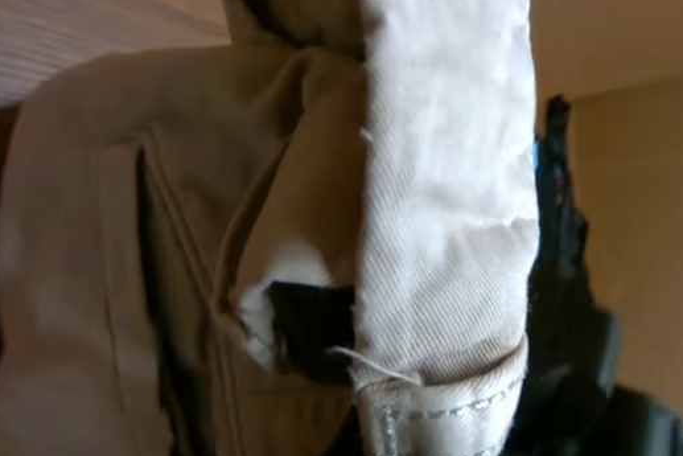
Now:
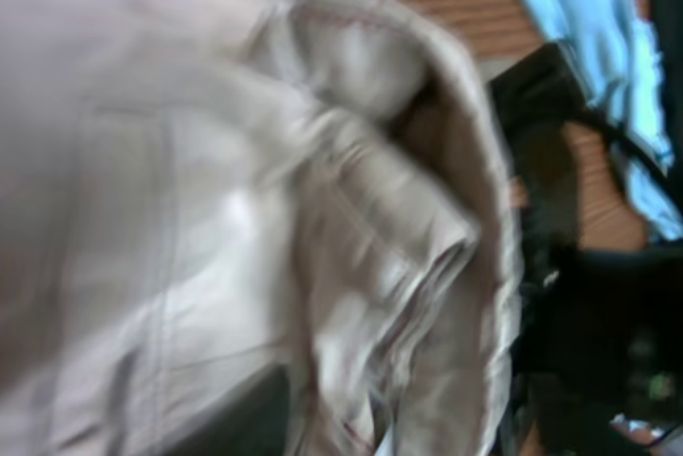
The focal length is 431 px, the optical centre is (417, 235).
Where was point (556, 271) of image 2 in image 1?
moved
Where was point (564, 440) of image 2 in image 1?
on the gripper
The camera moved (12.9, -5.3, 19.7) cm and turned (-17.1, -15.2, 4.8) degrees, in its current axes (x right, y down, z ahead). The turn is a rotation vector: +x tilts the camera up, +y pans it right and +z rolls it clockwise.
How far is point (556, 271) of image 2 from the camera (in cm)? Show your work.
Same point in image 1: it moved, so can't triangulate
Estimated depth ≈ 15.7 cm
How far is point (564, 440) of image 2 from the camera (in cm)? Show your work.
Same point in image 1: it moves with the camera, so can't triangulate
Estimated depth ≈ 7.2 cm
